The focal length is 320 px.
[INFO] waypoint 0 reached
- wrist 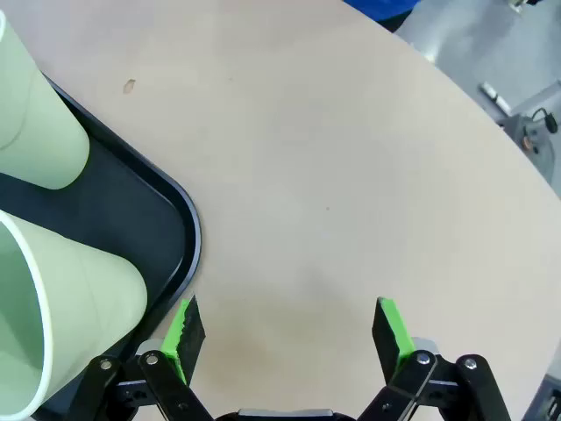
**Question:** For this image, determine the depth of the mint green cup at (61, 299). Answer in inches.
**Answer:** ~3.7 inches.

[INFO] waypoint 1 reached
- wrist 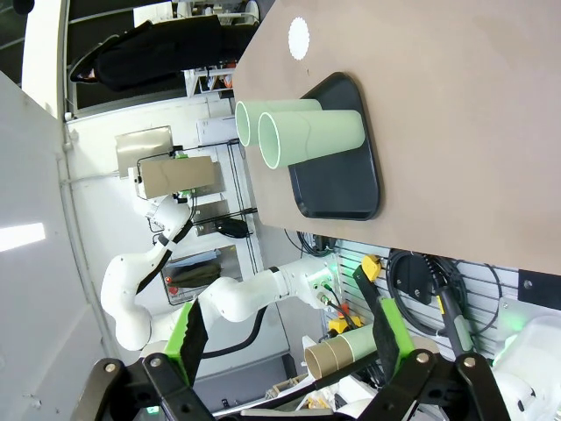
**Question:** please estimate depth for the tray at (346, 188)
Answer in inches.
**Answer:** ~23.4 inches.

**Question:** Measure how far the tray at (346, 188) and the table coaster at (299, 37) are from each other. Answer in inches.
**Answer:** ~13.5 inches.

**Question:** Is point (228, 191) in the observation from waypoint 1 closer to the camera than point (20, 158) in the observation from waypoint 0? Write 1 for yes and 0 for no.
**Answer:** 0

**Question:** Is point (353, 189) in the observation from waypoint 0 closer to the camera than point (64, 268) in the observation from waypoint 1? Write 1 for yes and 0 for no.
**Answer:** 1

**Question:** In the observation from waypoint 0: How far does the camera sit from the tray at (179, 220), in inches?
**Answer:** ~9.6 inches.

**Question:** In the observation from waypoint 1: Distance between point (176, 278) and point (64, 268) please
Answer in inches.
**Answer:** ~57.6 inches.

